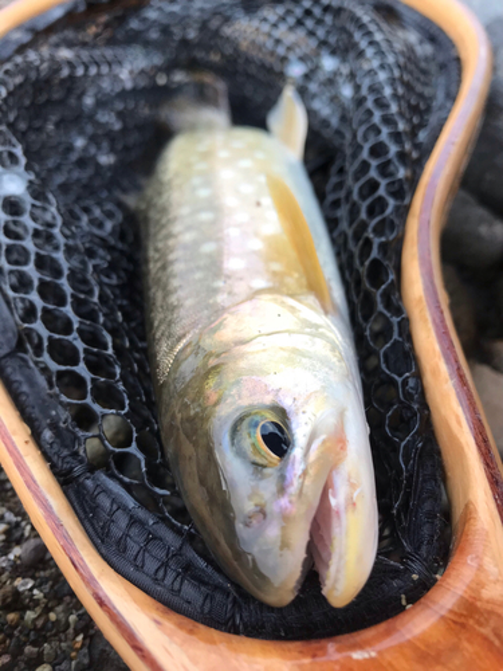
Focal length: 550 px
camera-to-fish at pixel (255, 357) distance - 6.5 inches
